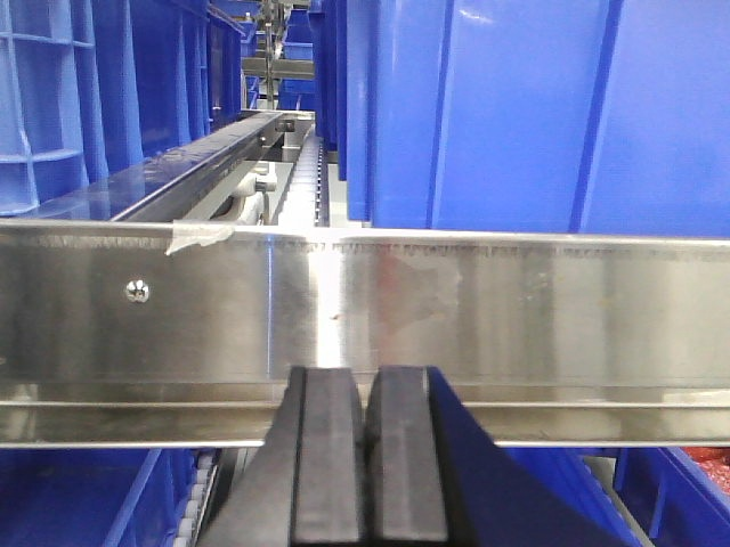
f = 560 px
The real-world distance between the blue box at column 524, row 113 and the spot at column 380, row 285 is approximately 0.097 metres.
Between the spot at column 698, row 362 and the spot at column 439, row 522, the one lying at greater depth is the spot at column 698, row 362.
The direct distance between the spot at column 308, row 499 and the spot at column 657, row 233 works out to 0.239 metres.
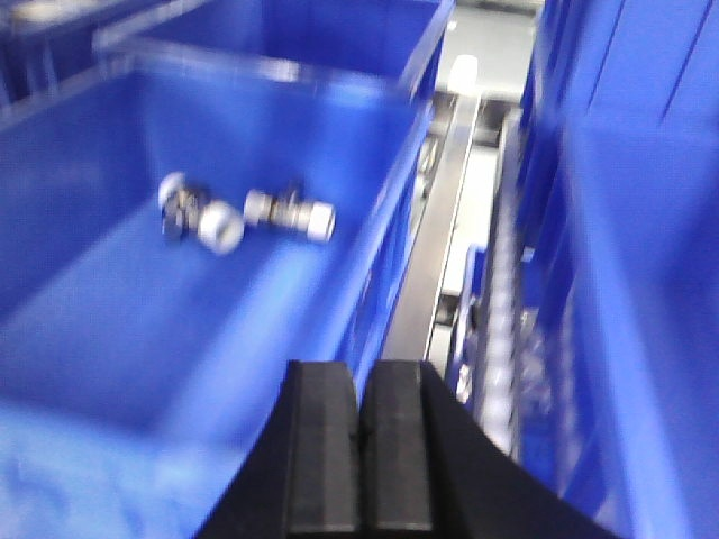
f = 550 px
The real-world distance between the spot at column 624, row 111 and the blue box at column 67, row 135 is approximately 0.516 metres.
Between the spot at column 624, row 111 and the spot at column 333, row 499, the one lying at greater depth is the spot at column 624, row 111.
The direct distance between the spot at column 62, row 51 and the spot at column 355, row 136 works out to 0.360 metres.
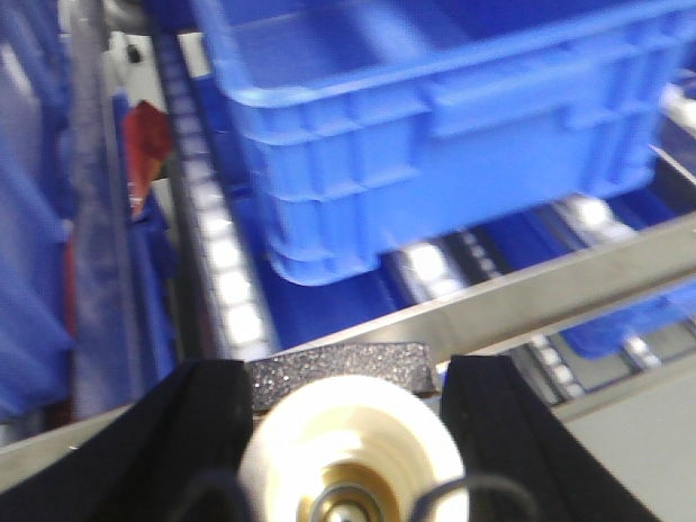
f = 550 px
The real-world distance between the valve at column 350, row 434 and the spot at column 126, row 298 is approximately 0.359 metres.
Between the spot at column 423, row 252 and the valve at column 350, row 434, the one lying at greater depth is the spot at column 423, row 252.
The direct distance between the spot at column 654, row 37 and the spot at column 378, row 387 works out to 0.356 metres.
